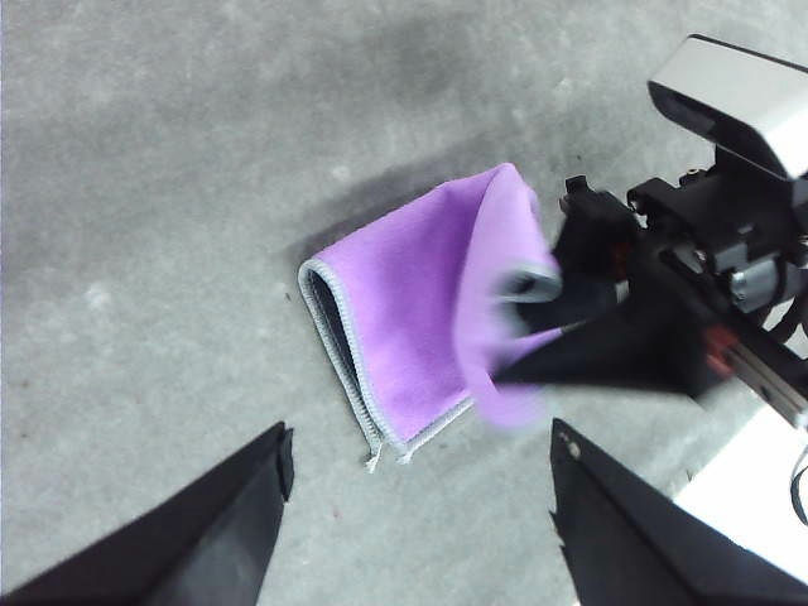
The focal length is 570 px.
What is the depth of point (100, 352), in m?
0.24
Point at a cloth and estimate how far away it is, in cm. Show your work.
Position in the image: (410, 297)
Edges: (329, 354), (559, 278)
Apparent span = √((559 - 329)² + (354 - 278)²) = 242 px
Physical span ≈ 12.0 cm
Distance from the camera = focal length · physical span / apparent span = 570 · 12.0 / 242 = 28.3 cm
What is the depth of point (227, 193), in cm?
27.1
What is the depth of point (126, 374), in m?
0.25
